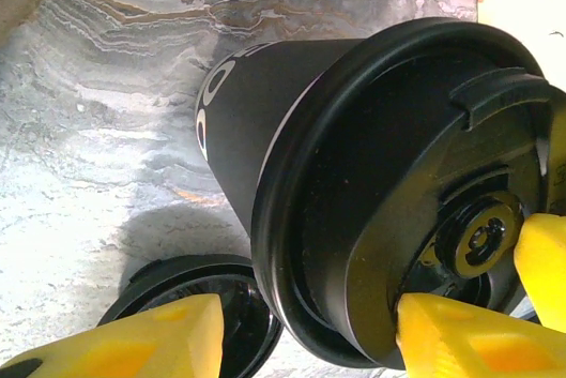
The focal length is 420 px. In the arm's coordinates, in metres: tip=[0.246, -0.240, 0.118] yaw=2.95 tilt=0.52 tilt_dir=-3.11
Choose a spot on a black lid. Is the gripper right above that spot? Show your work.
Black lid: at (166, 281)
Spot straight below the gripper: (309, 316)
Error right in the image ≈ -0.019 m
Error up in the image ≈ -0.035 m (as if seen from straight overhead; perspective puts the point's pixel above the landing spot)
Image right, in the arm's axes = (cos(yaw), sin(yaw)) = (cos(2.95), sin(2.95)) = (-0.982, 0.190)
Image up, in the arm's axes = (-sin(yaw), cos(yaw)) = (-0.190, -0.982)
Move = error right · image right + error up · image up = -0.019 · (-0.982, 0.190) + (-0.035) · (-0.190, -0.982) = (0.025, 0.031) m
Goal = tip + move = (0.246, -0.240) + (0.025, 0.031) = (0.271, -0.209) m
Distance to move = √(0.025² + 0.031²) = 0.040 m
Lined up (within 0.02 m)? 0.040 ≥ 0.02, so no
